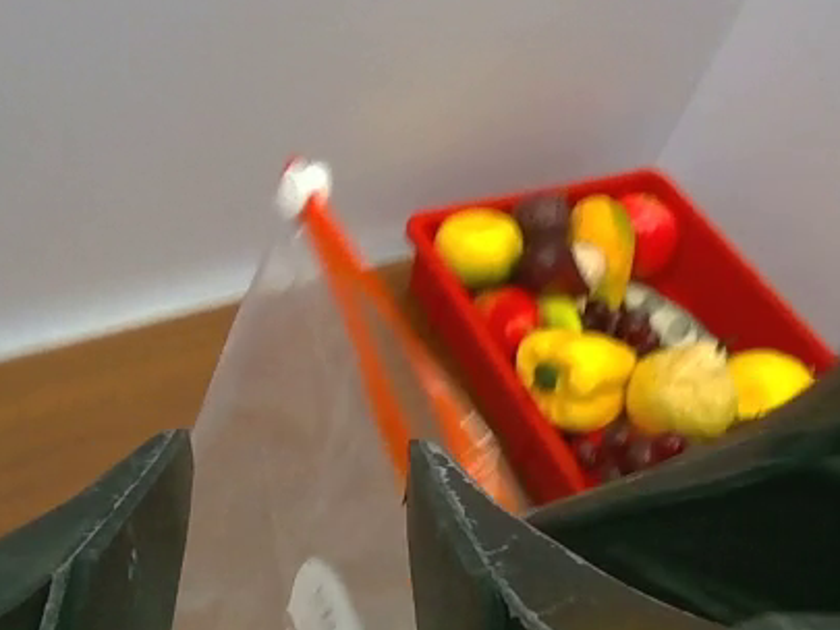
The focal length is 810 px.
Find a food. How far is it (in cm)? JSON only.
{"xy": [478, 241], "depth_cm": 66.4}
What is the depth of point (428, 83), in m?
0.648
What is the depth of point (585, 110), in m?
0.771
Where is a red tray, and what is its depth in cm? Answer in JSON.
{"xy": [708, 276], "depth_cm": 74.8}
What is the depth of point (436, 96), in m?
0.664
